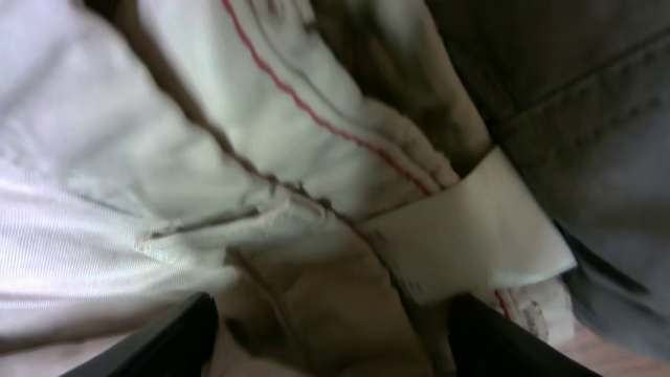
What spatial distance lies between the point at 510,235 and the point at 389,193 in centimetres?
3.2

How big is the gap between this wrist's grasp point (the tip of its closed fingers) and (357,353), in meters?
0.018

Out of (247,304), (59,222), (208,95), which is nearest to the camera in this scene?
(208,95)

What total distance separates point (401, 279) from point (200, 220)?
0.054 meters

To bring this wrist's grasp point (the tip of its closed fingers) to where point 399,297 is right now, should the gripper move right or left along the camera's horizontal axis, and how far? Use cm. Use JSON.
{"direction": "right", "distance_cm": 1.9}

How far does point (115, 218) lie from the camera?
0.259ft

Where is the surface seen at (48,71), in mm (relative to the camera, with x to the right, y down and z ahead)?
(-45, -18, 53)

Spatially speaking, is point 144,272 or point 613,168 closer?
point 613,168

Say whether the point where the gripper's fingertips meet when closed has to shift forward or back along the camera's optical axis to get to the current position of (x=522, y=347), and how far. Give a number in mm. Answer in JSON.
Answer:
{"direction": "back", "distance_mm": 32}

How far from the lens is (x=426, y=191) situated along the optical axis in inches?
3.03

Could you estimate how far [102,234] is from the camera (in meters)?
0.082

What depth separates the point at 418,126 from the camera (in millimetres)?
71

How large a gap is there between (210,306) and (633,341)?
0.119 meters

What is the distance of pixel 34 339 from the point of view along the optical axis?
0.333 feet

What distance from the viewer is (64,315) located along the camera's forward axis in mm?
98

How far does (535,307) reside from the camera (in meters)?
0.100

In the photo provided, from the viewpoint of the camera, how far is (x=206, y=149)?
0.062m

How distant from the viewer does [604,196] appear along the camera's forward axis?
0.219 ft

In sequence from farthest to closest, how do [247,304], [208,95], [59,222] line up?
[247,304], [59,222], [208,95]

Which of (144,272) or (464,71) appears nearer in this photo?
(464,71)

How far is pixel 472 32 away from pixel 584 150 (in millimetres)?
31

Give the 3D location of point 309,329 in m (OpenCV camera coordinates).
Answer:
(-0.007, 0.042, 0.100)

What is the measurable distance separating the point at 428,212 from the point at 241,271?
52 mm

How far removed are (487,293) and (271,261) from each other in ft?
0.193

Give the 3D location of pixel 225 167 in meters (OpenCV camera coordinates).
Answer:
(-0.020, -0.004, 0.065)

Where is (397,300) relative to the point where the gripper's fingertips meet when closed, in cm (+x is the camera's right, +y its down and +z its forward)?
(1.9, -0.3, 0.1)
